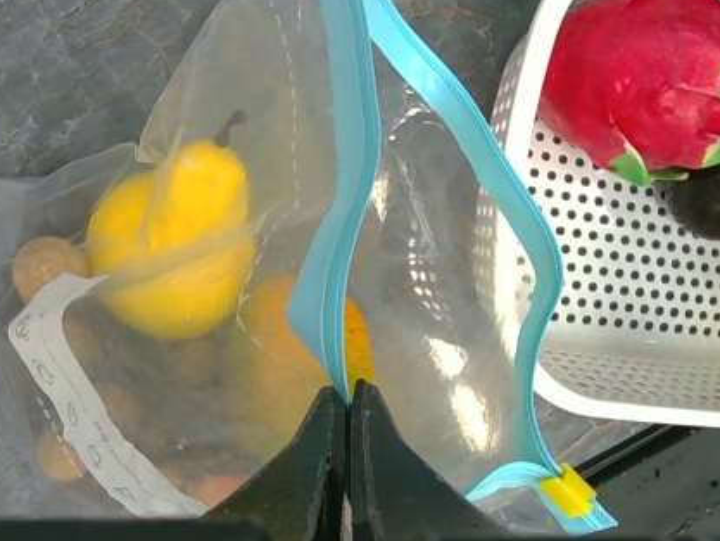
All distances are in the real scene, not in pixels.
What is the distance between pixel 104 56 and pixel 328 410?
11.21 inches

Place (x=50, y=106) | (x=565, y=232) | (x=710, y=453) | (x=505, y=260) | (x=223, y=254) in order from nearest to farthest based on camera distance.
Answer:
1. (x=223, y=254)
2. (x=505, y=260)
3. (x=50, y=106)
4. (x=565, y=232)
5. (x=710, y=453)

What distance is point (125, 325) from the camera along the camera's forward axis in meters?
0.29

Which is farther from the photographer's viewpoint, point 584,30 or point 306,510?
point 584,30

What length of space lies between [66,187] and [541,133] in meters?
0.27

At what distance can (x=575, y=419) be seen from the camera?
44.2cm

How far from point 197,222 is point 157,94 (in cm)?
10.9

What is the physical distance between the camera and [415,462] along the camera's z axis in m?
0.10

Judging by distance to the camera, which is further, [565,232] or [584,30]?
[565,232]

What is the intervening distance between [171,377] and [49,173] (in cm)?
13.3

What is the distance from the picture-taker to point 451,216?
361mm

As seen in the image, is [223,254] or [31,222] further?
[31,222]

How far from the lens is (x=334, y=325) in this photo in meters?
0.15

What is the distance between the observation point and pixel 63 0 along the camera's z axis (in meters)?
0.34

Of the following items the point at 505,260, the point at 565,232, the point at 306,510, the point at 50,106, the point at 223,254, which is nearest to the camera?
the point at 306,510

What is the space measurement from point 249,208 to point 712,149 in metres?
0.23

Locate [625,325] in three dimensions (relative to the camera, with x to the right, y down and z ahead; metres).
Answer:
(0.172, 0.036, 0.438)

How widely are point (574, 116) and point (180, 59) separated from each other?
205 millimetres

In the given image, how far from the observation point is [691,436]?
469 millimetres

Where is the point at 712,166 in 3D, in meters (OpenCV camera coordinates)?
(0.199, -0.058, 0.385)

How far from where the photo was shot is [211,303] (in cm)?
27.3

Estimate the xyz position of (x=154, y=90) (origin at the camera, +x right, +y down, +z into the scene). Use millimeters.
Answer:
(-106, -92, 354)

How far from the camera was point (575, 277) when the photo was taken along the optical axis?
42.4cm
